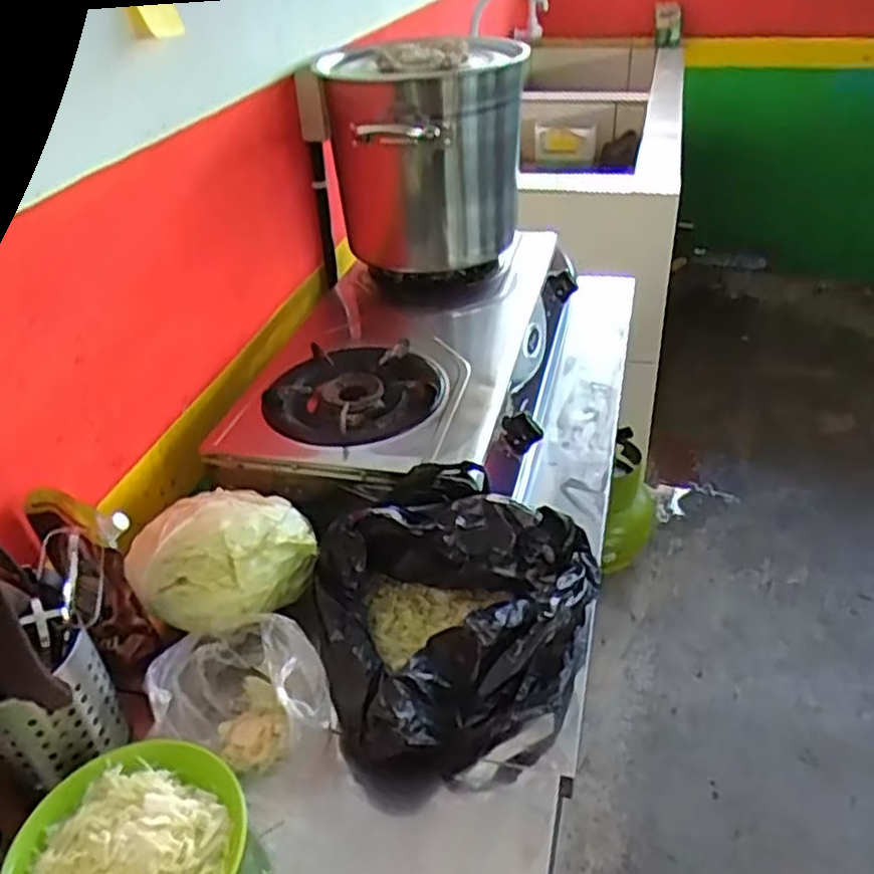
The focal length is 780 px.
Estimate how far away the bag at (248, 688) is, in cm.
68.0
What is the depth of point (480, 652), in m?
0.66
